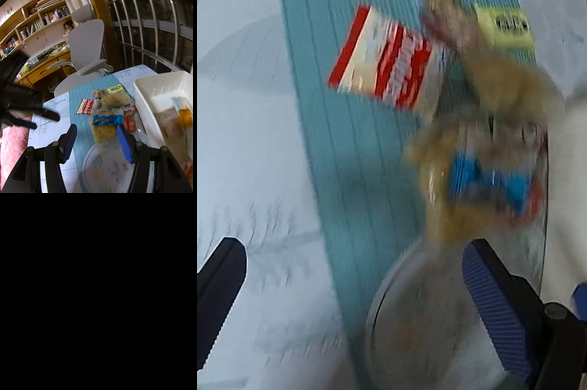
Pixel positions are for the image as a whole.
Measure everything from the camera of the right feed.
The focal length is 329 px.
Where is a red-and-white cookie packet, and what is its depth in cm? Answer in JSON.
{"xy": [386, 64], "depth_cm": 24.2}
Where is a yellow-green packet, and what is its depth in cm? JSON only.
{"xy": [503, 28], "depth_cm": 25.6}
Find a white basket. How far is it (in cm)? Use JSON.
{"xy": [578, 169], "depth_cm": 24.6}
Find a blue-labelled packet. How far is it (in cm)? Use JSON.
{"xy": [491, 182], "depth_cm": 22.3}
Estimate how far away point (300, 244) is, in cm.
22.8
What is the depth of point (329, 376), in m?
0.23
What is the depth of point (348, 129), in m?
0.24
